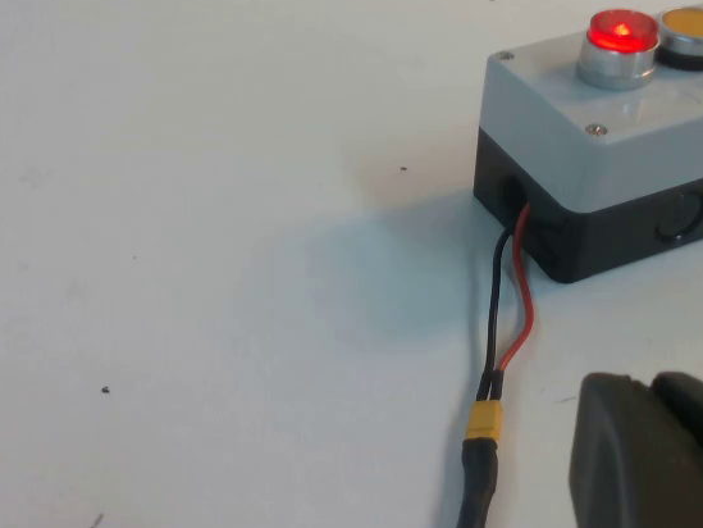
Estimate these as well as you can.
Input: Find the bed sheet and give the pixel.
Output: The camera can't see the bed sheet from here.
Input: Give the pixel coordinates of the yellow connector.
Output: (485, 423)
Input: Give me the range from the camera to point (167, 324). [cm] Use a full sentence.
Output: The distance from the camera to point (167, 324) is 30 cm.
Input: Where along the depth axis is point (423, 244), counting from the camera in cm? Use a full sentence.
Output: Point (423, 244) lies at roughly 33 cm from the camera.
